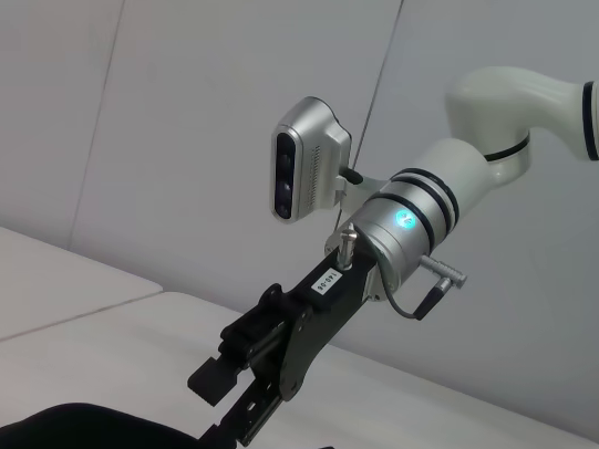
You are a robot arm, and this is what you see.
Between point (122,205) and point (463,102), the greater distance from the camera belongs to point (122,205).
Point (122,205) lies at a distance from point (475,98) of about 55.4 cm.
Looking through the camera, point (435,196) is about 47.2 cm away.
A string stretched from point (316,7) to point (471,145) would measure 37.8 cm.
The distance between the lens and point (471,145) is 53.4 cm.
